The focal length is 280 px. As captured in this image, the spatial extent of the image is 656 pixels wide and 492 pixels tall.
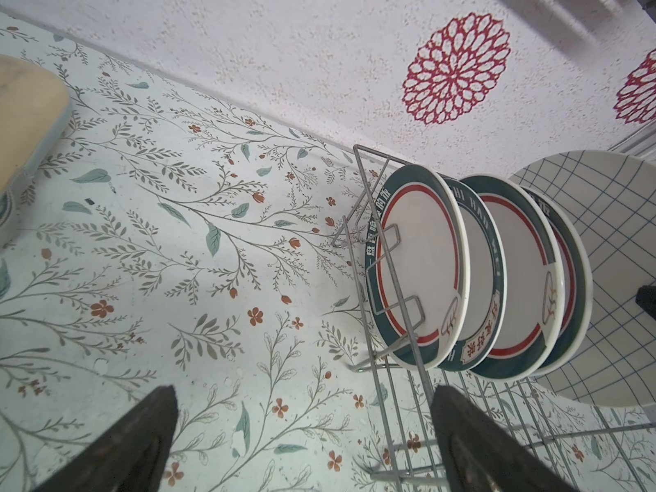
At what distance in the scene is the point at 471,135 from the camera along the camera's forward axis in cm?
59.8

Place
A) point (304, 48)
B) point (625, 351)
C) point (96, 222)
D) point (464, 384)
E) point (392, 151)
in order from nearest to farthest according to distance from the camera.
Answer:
point (96, 222), point (625, 351), point (464, 384), point (304, 48), point (392, 151)

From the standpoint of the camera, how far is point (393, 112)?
53.5cm

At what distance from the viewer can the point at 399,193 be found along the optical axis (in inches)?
11.71

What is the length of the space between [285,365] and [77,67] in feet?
1.386

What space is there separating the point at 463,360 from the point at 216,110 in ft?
1.413

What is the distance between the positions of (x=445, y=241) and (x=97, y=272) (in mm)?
291

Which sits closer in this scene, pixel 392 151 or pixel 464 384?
pixel 464 384

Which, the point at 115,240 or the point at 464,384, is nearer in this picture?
the point at 115,240

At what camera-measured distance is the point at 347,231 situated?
1.189 ft

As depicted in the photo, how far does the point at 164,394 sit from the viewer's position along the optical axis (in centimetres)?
8.1

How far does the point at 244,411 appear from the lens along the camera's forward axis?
0.223 meters

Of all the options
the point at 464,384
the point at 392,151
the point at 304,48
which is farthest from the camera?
the point at 392,151

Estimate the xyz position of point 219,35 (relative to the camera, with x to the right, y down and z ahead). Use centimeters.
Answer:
(-16.2, -29.2, 39.3)

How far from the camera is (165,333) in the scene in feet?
0.723

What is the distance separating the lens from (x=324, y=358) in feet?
0.928

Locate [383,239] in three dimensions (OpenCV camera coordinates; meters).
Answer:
(0.059, -0.007, 0.311)

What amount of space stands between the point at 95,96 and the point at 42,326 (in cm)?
26.5

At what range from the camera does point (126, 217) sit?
251 mm

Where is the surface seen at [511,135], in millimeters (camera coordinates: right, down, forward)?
(380, -216, 610)

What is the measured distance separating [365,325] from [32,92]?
1.249 feet

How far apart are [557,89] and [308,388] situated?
2.145 feet

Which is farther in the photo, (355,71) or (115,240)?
(355,71)
